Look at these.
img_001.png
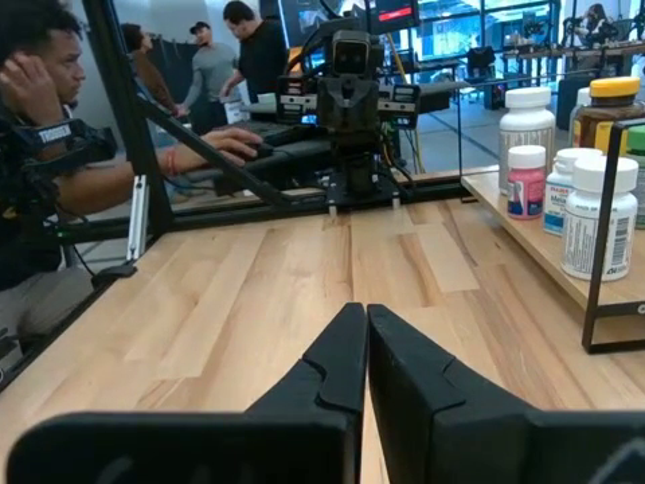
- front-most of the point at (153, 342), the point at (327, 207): The point at (153, 342)
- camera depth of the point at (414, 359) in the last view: 2.9 in
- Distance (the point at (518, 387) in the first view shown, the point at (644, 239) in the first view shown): 8.5 in
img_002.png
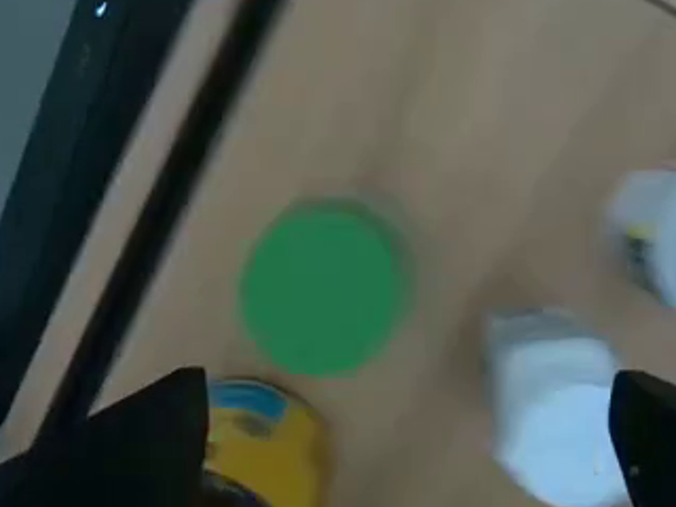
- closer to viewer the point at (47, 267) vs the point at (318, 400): The point at (318, 400)
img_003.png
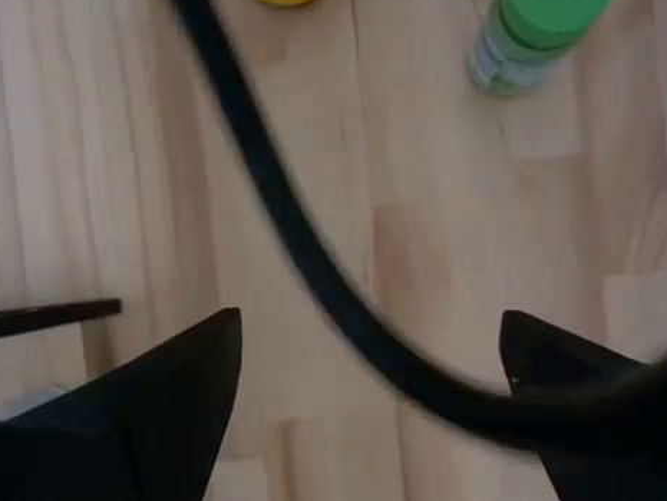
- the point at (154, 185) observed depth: 12.7 in
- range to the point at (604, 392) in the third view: 2.9 in
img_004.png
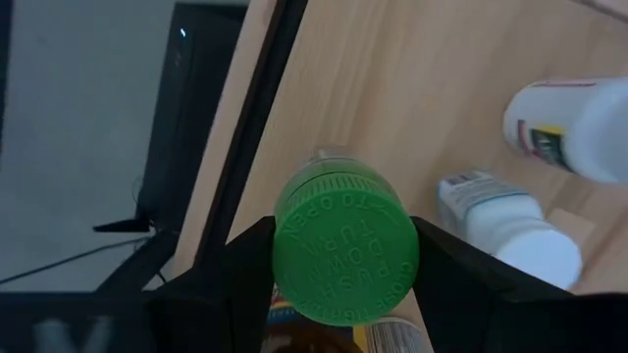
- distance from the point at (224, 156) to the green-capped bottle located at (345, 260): 7.1 in
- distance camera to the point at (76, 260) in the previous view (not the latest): 13.0 in
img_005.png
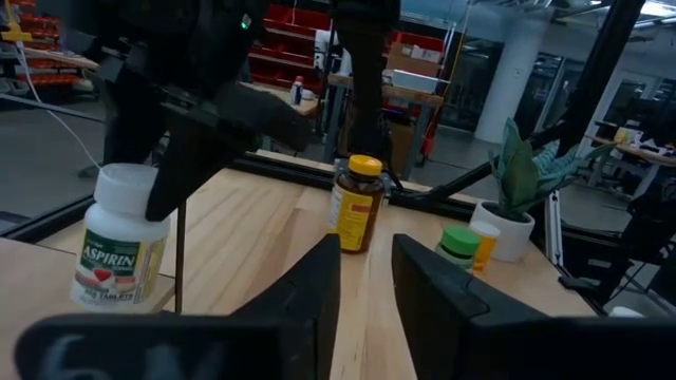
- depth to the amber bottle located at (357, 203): 18.7 in
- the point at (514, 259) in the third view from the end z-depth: 11.8 in
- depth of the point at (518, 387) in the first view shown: 12.6 in
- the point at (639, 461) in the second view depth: 3.8 in
